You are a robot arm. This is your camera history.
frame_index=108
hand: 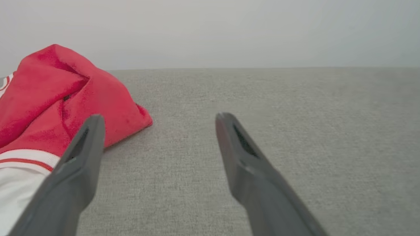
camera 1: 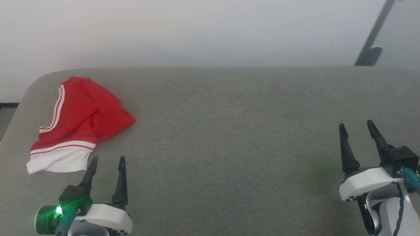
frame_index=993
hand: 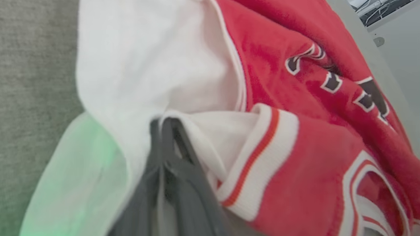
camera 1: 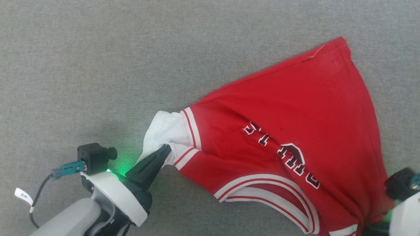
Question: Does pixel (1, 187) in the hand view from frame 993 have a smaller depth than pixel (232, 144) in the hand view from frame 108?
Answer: yes

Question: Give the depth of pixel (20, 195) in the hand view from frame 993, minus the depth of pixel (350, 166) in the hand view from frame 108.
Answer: -22.1 cm

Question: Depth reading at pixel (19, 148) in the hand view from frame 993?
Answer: about 7.4 cm

